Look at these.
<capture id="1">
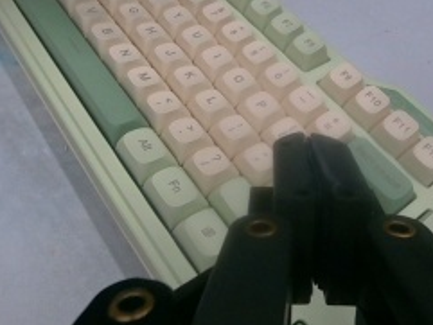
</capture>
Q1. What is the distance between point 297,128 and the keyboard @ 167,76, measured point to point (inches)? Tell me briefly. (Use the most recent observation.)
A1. Roughly 2.7 in in a straight line.

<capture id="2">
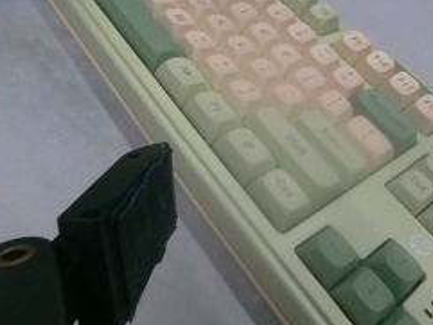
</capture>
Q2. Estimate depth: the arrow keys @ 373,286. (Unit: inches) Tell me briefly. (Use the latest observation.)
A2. Depth: 5.1 in.

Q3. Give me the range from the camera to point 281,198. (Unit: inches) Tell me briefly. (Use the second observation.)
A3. The camera is 5.7 in from point 281,198.

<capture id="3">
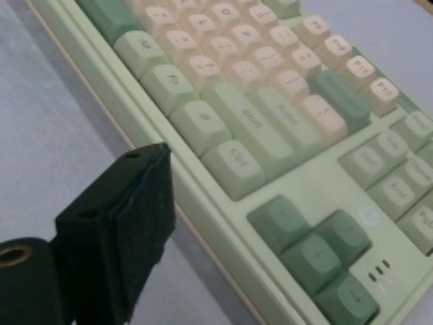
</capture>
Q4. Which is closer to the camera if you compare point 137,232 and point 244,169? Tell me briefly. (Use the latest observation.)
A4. It's point 137,232.

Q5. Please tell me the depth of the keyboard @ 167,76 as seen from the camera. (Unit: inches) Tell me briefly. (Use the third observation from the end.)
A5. Its depth is about 7.7 in.

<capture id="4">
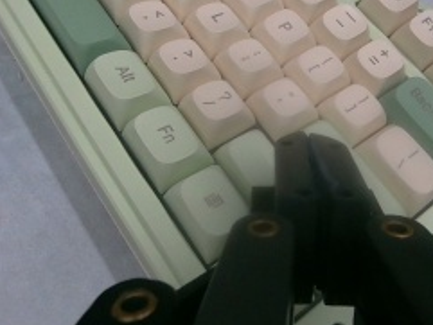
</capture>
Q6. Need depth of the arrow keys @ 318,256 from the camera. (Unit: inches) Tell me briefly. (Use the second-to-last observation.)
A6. 5.4 in.

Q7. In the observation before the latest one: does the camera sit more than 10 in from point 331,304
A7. no

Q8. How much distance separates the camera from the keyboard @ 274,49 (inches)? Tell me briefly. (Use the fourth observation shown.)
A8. Maybe 5.2 in.

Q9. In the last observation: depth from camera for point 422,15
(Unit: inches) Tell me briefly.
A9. The depth is 5.3 in.

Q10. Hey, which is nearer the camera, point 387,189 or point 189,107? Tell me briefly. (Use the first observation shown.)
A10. Looks like point 387,189.

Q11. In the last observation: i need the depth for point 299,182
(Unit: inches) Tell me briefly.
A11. Point 299,182 sits about 3.2 in away.

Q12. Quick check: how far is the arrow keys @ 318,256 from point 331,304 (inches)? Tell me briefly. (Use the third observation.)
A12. approx 0.7 in

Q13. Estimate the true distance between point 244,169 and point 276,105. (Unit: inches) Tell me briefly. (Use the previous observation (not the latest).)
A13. Looks like 1.7 in.

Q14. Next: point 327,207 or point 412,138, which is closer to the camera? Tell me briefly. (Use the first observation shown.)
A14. Pretty sure it's point 327,207.

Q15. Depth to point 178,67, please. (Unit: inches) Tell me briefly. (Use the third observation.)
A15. 7.3 in from the camera.

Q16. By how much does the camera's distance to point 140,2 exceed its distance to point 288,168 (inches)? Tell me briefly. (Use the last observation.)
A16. 1.8 in more distance.

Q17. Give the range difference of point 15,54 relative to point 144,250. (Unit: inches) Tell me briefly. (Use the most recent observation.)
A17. 1.5 in farther.

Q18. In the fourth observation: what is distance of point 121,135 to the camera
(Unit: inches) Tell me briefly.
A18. I'd say 4.7 in.

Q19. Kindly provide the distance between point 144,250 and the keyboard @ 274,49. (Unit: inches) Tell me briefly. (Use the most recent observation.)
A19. Estimated: 3.0 in.

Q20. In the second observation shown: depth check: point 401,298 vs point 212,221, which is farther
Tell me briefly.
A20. It's point 212,221.

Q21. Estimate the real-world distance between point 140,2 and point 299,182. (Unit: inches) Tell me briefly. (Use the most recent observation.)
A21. Looks like 3.4 in.

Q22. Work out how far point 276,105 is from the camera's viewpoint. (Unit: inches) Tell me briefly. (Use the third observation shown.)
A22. 7.1 in.

